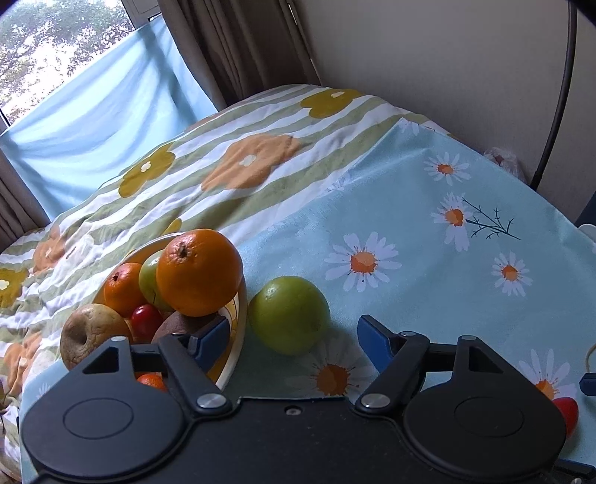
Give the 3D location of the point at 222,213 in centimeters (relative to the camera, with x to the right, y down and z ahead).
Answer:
(-15.9, -10.0, 60.1)

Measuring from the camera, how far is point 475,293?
176mm

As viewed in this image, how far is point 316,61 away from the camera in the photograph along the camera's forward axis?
1106 mm

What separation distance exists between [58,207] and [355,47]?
5.603 feet

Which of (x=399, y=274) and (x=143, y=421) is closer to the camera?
(x=143, y=421)

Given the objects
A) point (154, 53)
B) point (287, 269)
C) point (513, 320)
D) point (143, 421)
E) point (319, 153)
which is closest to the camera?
point (143, 421)

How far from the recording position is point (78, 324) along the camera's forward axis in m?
0.176

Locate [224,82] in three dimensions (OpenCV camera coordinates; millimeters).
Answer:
(-343, -875, 1152)

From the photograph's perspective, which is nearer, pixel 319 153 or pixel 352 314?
pixel 352 314

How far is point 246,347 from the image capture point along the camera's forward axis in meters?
0.204

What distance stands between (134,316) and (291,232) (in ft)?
0.538

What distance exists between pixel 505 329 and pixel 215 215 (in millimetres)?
572

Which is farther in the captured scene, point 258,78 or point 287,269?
point 258,78

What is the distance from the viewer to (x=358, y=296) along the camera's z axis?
0.205 meters

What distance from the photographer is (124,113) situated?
1082mm

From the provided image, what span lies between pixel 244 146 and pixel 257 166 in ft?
0.454

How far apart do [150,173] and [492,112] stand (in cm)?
111.0

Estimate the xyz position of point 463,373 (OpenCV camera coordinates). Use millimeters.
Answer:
(48, 32, 63)

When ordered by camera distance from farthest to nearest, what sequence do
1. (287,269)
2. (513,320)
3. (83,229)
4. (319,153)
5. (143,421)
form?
(83,229) > (319,153) > (287,269) > (513,320) > (143,421)

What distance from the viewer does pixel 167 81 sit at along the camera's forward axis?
1.100 metres

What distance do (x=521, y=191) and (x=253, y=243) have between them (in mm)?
279

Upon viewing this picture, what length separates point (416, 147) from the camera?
0.297 metres

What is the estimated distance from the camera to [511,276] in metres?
0.172
